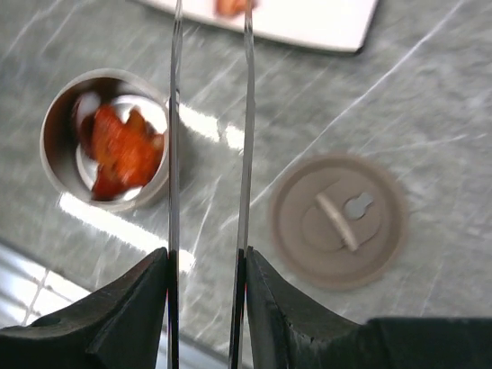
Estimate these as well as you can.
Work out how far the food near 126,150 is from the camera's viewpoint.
26.6 cm
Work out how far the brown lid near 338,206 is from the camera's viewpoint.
29.4 cm
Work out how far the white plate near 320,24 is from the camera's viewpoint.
29.5 cm
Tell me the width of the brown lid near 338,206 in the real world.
10.9 cm
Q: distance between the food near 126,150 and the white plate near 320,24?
19.3 cm
